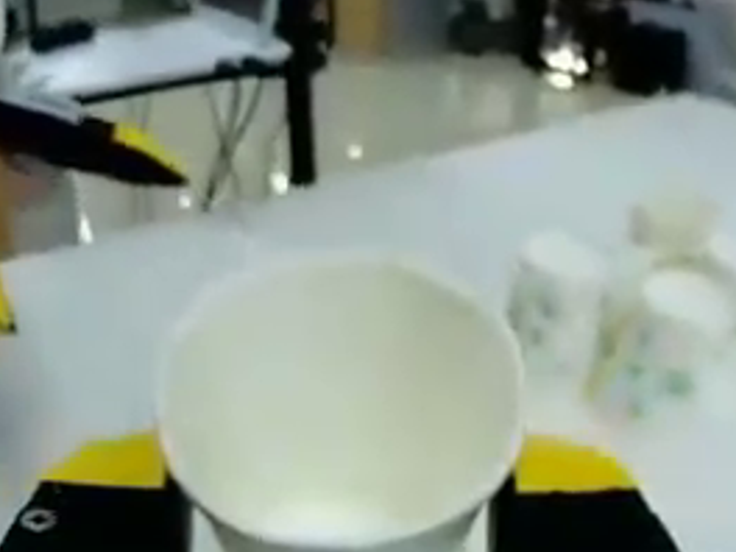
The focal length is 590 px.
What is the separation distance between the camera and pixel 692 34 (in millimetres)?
3523

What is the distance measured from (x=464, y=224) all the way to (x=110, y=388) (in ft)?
1.122

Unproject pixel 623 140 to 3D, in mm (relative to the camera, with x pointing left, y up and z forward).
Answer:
(-359, 177, 757)

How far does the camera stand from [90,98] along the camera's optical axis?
0.449m

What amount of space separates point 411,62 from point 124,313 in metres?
5.190

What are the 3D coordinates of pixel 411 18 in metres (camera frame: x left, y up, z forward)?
(-0.416, 2.314, 4.971)

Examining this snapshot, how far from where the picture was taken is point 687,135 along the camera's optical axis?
0.793 m

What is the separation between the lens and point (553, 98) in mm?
4203

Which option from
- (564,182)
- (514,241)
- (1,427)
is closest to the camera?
(1,427)

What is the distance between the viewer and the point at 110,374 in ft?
1.139

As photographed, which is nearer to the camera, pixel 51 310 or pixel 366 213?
pixel 51 310

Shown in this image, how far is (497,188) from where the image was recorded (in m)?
0.613

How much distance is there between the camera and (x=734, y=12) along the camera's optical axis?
181.6cm

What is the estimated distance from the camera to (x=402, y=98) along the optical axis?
13.570 feet

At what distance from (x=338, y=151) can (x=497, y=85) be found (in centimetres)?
198.0

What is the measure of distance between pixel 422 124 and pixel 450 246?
3.283m

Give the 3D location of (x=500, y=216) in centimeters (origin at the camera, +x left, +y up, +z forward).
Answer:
(-12.7, 5.5, 55.6)

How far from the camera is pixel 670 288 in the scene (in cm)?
28.0

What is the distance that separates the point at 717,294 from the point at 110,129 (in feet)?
1.128

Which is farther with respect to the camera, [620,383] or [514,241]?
[514,241]

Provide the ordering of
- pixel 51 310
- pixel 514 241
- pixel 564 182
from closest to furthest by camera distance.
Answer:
pixel 51 310 → pixel 514 241 → pixel 564 182

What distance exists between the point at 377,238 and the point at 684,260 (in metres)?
0.268

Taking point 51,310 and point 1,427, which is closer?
point 1,427
